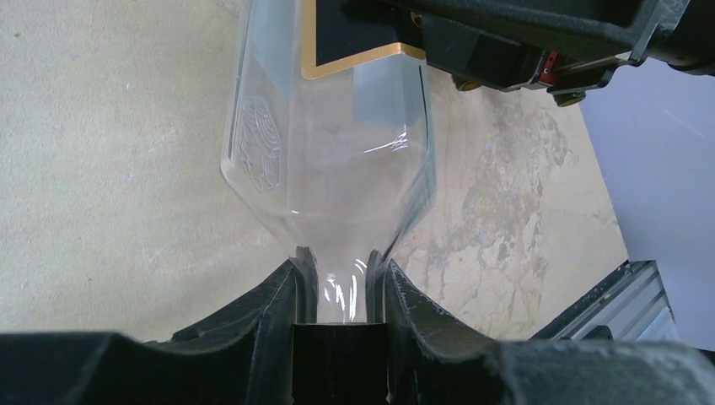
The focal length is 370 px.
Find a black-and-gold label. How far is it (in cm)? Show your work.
Pixel: (361, 31)
Edges: (302, 39), (421, 38)
Size in the image = √((421 − 302)² + (39 − 38)²) = 119 px
Actual size ≈ 4.2 cm
Distance from the camera = focal length × actual size / size in the image = 370 × 4.2 / 119 = 13.1 cm
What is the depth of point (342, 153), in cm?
12.0
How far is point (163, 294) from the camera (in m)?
0.215
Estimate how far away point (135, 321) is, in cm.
20.6
